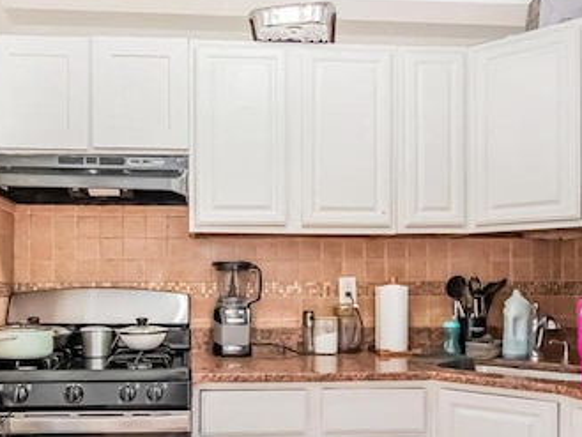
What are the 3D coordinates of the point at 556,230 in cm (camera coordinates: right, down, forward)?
(102, 6, 249)

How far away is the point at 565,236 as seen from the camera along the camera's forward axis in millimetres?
2666

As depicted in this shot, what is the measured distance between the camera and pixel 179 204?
2.63m

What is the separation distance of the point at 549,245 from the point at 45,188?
88.3 inches

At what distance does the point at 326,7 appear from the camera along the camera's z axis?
2.57 m

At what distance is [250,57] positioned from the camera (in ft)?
8.31

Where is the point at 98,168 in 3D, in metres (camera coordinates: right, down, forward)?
(-0.76, -0.19, 2.34)

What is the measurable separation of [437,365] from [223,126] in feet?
4.15

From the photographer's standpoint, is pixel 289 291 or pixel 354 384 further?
pixel 289 291

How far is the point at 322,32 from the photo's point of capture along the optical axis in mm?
2584

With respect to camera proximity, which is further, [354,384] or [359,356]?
[359,356]

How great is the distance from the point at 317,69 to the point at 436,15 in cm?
69

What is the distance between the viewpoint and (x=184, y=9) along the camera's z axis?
272 cm

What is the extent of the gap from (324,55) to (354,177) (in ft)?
1.67

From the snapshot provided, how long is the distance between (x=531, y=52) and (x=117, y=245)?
1.85 m

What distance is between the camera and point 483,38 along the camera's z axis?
118 inches

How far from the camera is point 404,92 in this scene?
263 centimetres

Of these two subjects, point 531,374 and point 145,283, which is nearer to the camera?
point 531,374

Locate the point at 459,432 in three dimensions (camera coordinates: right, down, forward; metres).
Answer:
(0.59, 0.76, 2.14)

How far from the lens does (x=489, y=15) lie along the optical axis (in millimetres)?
2925

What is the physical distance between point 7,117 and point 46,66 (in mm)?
258
